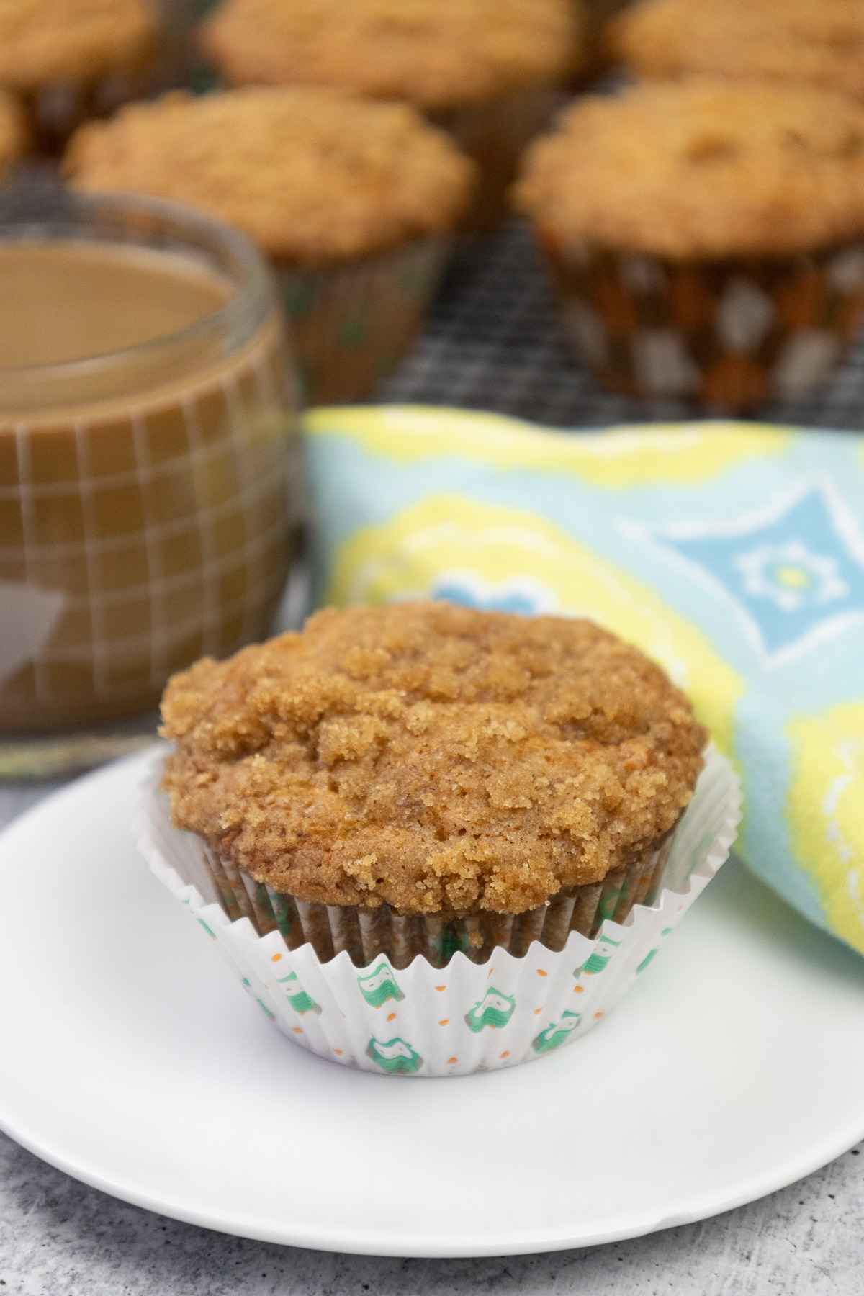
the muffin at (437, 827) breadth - 7.5cm.
